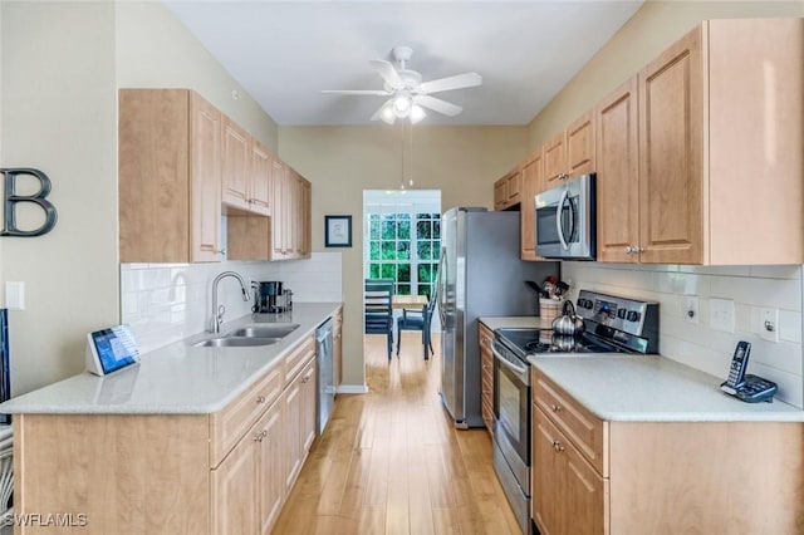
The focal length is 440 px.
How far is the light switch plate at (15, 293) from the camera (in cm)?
188.8
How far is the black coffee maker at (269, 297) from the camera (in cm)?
387.3
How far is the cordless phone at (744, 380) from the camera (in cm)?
149.6
